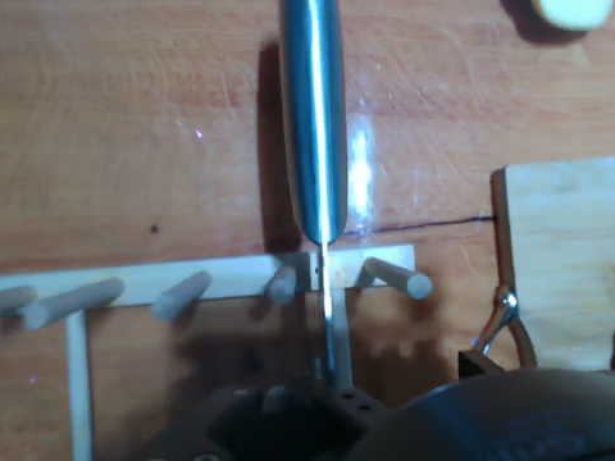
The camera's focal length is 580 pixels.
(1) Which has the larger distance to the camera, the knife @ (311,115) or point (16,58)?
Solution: point (16,58)
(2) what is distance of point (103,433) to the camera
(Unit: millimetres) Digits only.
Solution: 298
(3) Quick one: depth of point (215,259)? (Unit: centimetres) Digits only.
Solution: 30.2
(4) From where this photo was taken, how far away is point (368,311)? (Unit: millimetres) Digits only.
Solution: 306
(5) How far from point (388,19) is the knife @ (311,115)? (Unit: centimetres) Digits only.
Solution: 12.4
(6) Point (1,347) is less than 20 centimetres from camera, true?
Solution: no
